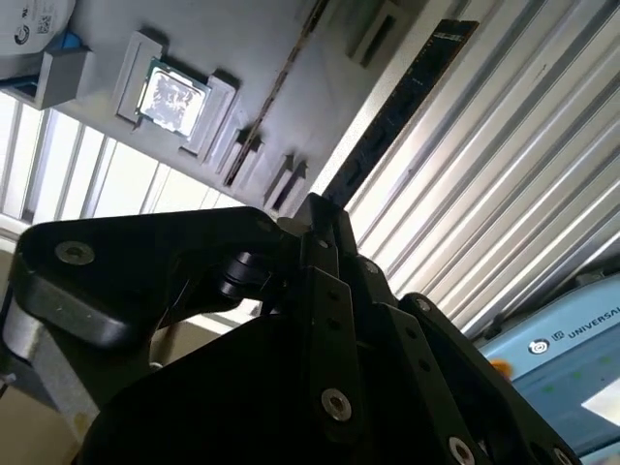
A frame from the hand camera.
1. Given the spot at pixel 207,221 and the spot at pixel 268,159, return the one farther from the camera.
The spot at pixel 268,159 is farther.
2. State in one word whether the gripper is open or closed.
Closed
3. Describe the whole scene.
A black gripper holds a dark, narrow strip above a ribbed metallic surface. A grey plate with raised holders carries a shiny square chip and a thin upright strip. A light blue casing with the word UNIVERSAL is partly visible on the right.
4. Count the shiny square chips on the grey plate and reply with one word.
One
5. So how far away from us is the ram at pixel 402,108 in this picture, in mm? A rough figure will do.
137 mm.
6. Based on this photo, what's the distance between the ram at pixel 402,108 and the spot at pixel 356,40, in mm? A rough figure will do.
It comes to 114 mm.
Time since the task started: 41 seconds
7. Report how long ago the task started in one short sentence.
The task started 41 seconds ago.
